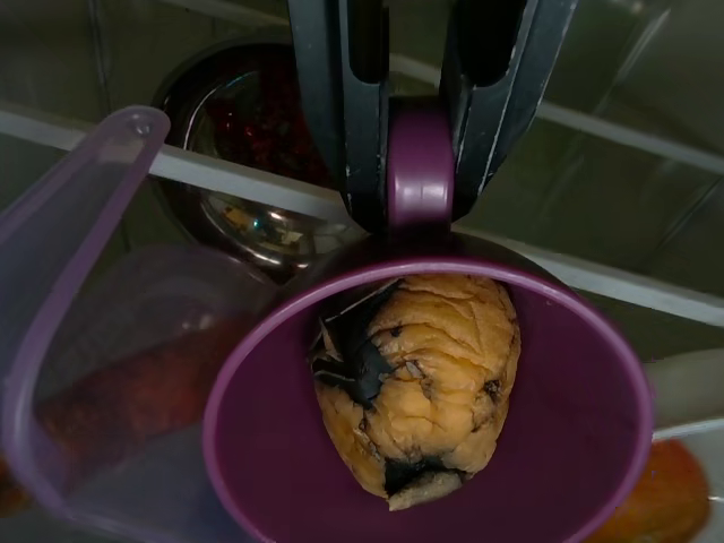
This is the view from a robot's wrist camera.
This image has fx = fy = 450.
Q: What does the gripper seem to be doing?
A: It seems to be gripping a cup by its handle to pick it up or put it down.
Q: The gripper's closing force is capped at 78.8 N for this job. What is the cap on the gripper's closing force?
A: 78.8 N
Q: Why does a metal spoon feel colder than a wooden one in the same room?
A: Metal conducts heat away from your hand faster than wood does.
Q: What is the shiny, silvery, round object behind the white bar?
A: It is a metal bowl with some dark red pieces in it.
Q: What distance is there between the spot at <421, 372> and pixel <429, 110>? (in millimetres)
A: About 55 mm.
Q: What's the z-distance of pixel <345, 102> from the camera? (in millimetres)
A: About 68 mm.
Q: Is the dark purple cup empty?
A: No, there is a wrinkled, yellowish-brown item inside it.
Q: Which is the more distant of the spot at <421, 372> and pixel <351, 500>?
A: Pixel <351, 500>.
